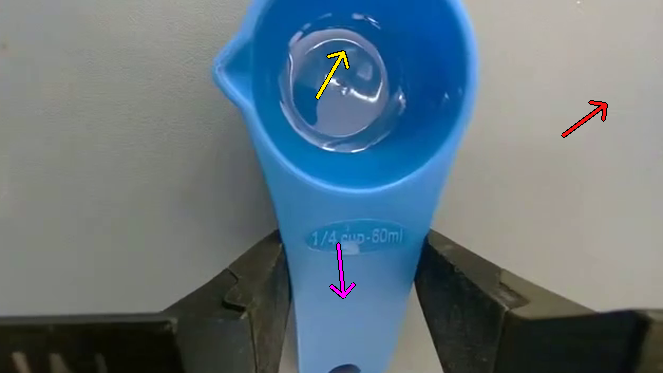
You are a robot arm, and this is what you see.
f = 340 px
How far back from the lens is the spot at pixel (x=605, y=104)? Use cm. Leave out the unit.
13.6
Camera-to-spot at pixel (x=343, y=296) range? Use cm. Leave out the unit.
9.9
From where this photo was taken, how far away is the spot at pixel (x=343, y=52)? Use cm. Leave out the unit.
10.4
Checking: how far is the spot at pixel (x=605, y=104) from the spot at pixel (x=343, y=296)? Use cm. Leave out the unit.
12.8
